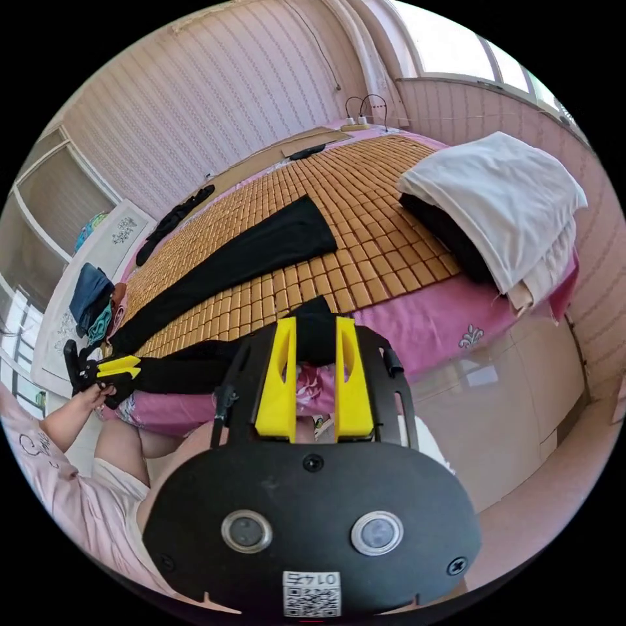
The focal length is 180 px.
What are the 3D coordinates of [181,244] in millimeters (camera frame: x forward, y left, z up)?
(644, 590, 331)

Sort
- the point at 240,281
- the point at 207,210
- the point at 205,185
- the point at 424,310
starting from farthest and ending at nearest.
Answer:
the point at 205,185
the point at 207,210
the point at 240,281
the point at 424,310

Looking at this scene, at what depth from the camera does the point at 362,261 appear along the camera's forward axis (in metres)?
0.280

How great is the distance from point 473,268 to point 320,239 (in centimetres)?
25.9

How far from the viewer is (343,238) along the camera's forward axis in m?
0.315

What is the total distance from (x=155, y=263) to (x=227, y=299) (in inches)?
31.17

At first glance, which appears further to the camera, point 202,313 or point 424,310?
point 202,313

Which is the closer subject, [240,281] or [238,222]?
[240,281]

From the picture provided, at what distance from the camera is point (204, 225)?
0.628 m

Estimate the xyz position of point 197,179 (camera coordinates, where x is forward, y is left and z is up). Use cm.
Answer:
(126.0, 115.9, 137.6)

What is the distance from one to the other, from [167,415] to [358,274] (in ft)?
1.643

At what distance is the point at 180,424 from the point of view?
30.6 centimetres

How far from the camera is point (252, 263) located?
0.363 meters

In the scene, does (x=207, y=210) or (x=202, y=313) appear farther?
(x=207, y=210)

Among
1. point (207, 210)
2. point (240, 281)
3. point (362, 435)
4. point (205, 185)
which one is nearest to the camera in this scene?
point (362, 435)

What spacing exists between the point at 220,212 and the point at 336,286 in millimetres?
694

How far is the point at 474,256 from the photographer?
6.89 inches

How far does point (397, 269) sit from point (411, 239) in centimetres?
6.9

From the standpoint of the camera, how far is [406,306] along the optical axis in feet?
0.742

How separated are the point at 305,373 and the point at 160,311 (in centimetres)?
52.2

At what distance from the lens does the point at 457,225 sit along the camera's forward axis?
18.4 cm

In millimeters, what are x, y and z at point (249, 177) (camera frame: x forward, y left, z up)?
(768, 351, 757)

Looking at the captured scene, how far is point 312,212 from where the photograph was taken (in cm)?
38.0
